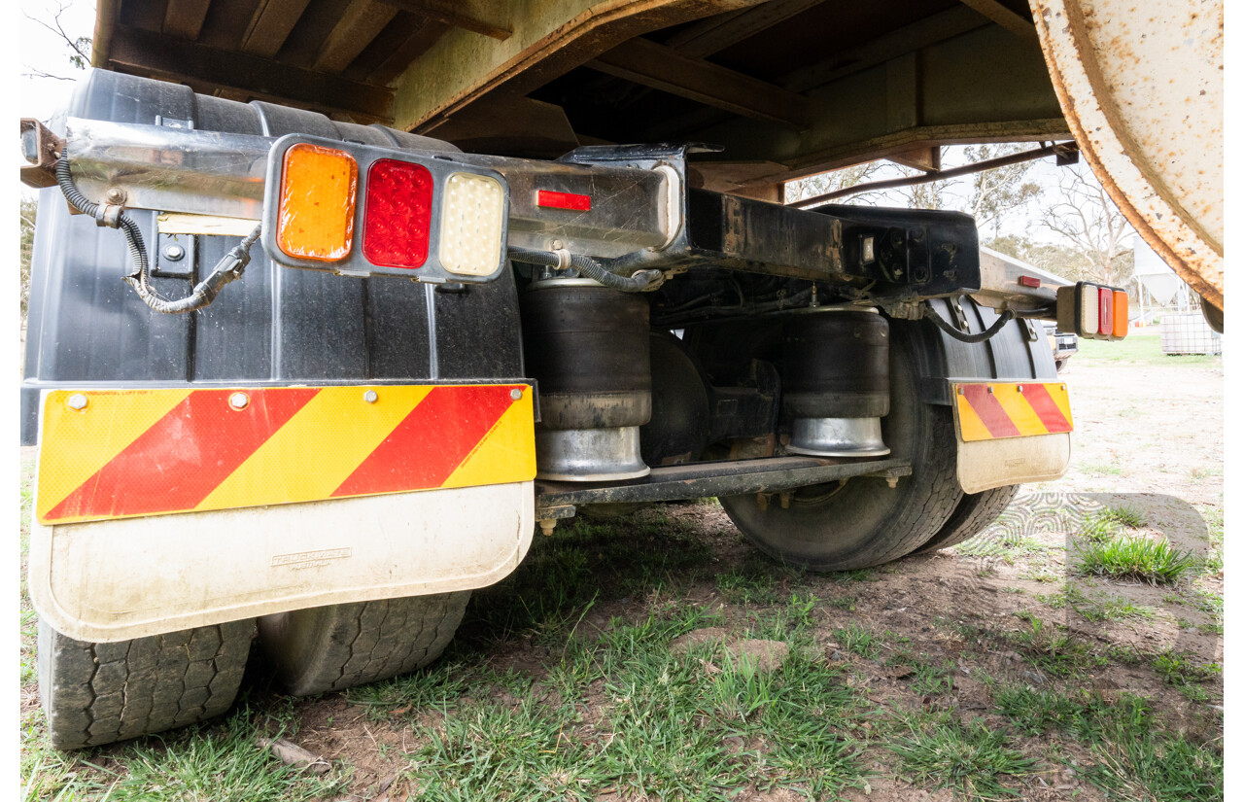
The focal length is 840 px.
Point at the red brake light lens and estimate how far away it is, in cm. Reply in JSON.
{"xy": [397, 214], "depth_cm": 97.6}
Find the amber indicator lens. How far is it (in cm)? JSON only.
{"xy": [316, 203], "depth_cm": 92.8}
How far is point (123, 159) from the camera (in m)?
0.936
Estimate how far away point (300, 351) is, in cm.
123.8
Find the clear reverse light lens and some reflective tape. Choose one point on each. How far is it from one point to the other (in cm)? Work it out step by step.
Clear reverse light lens: at (471, 224), depth: about 101.7 cm
Reflective tape: at (272, 444), depth: about 117.2 cm
Gap in the image plane: about 41.2 cm
Depth gap = 117.2 - 101.7 = 15.5 cm
Total distance = sqrt(gap in the image plane^2 + depth gap^2) = sqrt(41.2^2 + 15.5^2) = 44.0 cm
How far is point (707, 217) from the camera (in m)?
1.357
